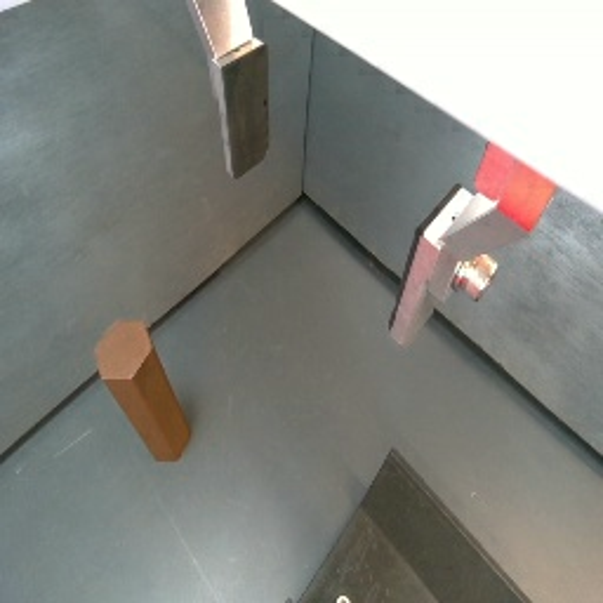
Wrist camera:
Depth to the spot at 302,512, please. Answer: 10.5 inches.
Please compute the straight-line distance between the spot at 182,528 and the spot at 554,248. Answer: 12.6 inches.
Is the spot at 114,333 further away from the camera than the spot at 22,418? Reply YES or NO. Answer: NO.
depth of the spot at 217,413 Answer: 11.8 inches.
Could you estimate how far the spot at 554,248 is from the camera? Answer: 11.1 inches.
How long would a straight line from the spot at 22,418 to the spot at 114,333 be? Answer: 5.3 inches.
